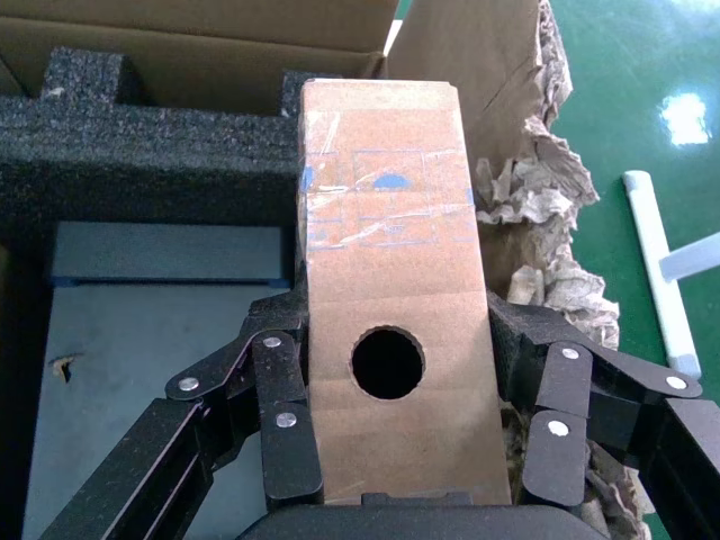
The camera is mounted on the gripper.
Input: depth from camera for point (435,333)
A: 7 cm B: 4 cm C: 13 cm D: 2 cm
Output: C
Input: depth from camera for the box at pixel (392,316)
A: 41 cm B: 13 cm C: 7 cm D: 23 cm
Output: B
Input: depth from camera for point (420,412)
A: 6 cm B: 3 cm C: 12 cm
Output: C
